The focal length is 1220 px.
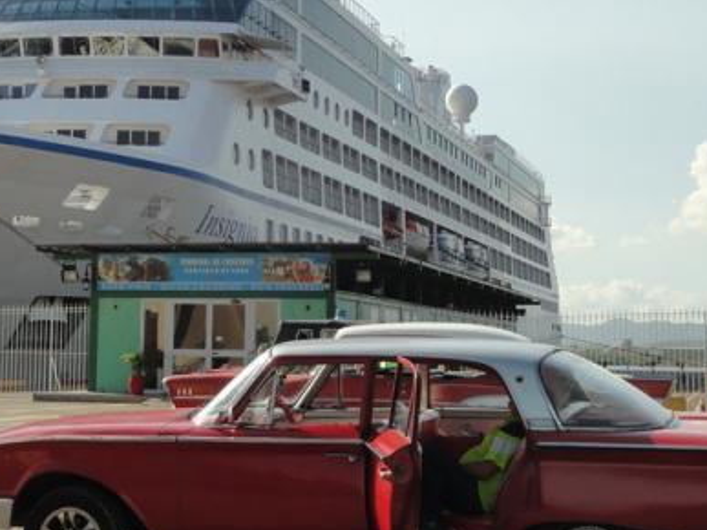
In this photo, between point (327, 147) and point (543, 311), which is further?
point (543, 311)

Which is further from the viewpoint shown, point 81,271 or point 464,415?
point 81,271

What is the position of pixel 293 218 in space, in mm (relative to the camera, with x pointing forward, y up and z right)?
(37812, 1454, -1883)

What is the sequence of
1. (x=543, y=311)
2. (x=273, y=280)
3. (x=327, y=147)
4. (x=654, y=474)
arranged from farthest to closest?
(x=543, y=311) → (x=327, y=147) → (x=273, y=280) → (x=654, y=474)

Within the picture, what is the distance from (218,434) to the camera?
6272 millimetres

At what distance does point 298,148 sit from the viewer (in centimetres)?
3948

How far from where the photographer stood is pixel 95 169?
2651 cm

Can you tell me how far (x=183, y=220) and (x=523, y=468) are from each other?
24.3 m

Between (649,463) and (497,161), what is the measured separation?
220 feet

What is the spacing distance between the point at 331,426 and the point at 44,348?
22676 mm

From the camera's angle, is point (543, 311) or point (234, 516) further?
point (543, 311)

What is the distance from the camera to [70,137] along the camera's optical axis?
1063 inches

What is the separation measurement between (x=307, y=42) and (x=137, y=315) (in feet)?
62.7

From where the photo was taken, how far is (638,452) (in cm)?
594

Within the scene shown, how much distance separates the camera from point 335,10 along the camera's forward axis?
46.3m

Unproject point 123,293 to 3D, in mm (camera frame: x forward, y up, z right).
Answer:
(25478, -601, -4868)

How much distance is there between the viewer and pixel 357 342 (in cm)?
649

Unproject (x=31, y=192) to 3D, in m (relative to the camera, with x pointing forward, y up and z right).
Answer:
(25.87, 1.56, -6.95)

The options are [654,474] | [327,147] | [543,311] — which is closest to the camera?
[654,474]

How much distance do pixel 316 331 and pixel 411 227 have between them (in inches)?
1386

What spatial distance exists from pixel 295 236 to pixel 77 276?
38.0 ft

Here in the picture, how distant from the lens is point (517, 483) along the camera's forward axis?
5975 mm

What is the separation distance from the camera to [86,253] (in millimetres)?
25324
